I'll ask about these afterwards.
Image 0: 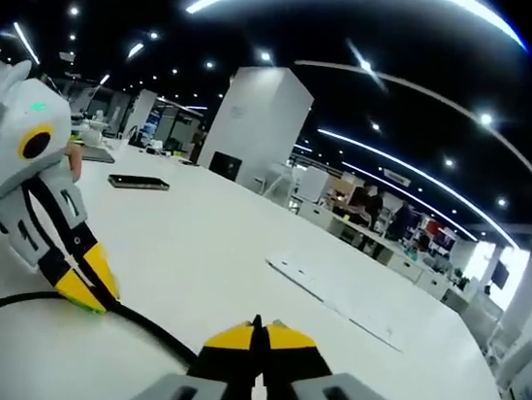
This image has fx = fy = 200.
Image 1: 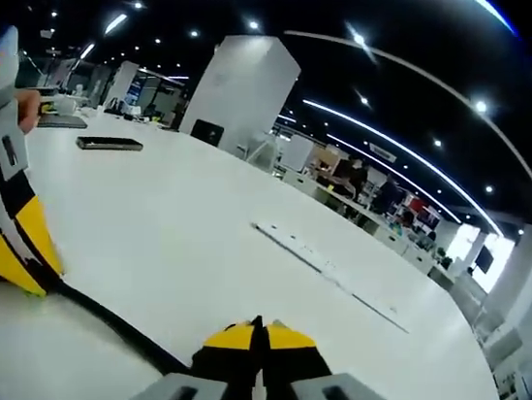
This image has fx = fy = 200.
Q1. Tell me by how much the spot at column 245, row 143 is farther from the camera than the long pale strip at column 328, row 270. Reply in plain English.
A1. Around 2.68 metres, I think.

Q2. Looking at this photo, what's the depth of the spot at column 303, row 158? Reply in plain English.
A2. The spot at column 303, row 158 sits about 2.24 metres away.

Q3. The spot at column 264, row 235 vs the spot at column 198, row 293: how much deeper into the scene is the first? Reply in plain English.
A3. 0.16 metres more distance.

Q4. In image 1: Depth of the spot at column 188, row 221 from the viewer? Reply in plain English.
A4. I'd say 0.23 metres.

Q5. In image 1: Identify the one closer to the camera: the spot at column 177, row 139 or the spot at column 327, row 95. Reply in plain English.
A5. The spot at column 177, row 139 is nearer.

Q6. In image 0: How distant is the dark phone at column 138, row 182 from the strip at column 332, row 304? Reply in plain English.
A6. I'd say 0.50 metres.

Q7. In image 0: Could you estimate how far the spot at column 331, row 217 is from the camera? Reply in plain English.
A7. Around 2.18 metres.

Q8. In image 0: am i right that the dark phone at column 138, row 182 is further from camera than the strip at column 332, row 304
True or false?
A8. True

